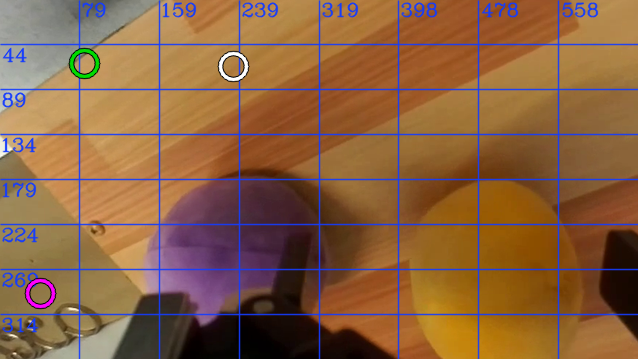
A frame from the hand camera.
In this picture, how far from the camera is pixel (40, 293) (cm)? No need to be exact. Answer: 43 cm, roughly.
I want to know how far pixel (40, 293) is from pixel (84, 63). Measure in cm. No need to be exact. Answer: approx 28 cm
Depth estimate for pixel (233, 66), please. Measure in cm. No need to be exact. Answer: It's 20 cm away.
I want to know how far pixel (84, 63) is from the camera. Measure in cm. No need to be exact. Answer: 22 cm, roughly.
